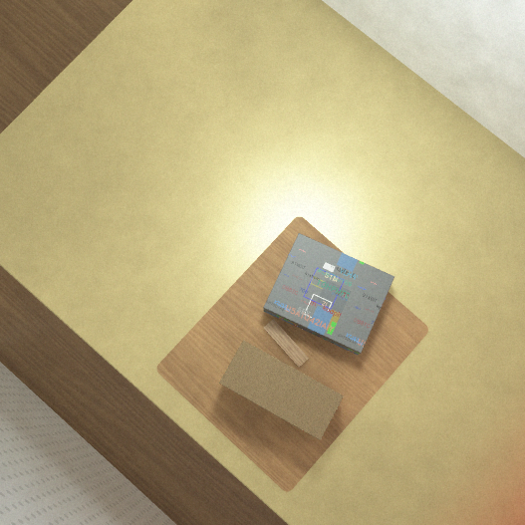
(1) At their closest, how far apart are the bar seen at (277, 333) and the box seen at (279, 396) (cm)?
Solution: 1.0
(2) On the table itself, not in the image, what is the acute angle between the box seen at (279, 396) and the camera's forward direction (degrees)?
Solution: 57
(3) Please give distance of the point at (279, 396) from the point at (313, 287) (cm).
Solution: 19.6
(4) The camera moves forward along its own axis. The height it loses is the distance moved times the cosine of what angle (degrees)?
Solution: 12
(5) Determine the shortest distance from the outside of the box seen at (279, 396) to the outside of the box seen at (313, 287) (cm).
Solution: 6.6
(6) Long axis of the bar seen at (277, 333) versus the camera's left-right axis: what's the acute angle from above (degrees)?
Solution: 48
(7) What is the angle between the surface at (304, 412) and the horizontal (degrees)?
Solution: 0
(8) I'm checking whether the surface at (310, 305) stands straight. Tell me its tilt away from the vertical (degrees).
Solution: 90
